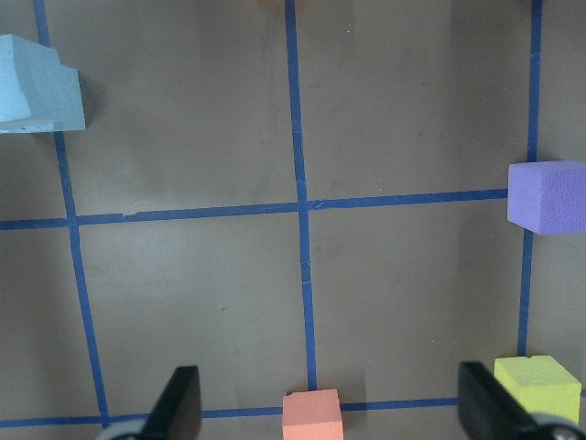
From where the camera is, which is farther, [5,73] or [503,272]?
[503,272]

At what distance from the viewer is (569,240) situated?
45.1cm

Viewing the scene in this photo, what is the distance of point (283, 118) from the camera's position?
0.428 meters

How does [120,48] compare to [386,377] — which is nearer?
[120,48]

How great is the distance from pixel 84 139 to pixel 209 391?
0.308 m

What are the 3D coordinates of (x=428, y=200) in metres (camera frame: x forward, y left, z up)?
(0.444, -0.139, 0.021)

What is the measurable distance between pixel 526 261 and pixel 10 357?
58.6 cm

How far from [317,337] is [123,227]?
0.242 meters

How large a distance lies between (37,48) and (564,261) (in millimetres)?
548

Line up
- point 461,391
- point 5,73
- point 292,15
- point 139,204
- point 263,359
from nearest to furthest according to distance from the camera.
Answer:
point 461,391 → point 5,73 → point 292,15 → point 139,204 → point 263,359

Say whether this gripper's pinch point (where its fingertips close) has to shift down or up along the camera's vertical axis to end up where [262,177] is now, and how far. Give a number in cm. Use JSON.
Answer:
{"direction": "up", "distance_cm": 10.2}

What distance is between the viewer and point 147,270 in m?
0.462

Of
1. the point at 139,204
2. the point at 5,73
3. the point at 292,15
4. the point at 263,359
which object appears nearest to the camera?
the point at 5,73

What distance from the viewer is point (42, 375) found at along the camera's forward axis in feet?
1.601

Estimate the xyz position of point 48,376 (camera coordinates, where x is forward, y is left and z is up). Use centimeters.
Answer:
(48.8, 28.4, -18.0)

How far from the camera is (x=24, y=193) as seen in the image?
1.465ft

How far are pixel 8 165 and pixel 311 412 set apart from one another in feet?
1.339

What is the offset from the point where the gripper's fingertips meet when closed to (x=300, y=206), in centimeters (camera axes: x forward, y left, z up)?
(28.6, 0.6, 7.2)

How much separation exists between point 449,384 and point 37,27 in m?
0.574

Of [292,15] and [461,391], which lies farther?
[292,15]

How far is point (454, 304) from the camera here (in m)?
0.466

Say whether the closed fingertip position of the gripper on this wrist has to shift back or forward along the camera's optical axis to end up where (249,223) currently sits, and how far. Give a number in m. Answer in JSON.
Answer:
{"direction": "forward", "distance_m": 0.290}

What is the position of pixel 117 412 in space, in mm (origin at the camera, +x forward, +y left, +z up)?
(497, 207, -224)

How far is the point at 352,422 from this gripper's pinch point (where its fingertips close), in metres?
0.384

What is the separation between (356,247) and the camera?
1.490 feet

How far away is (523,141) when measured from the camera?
43.1 centimetres

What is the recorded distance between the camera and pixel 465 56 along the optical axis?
0.415m
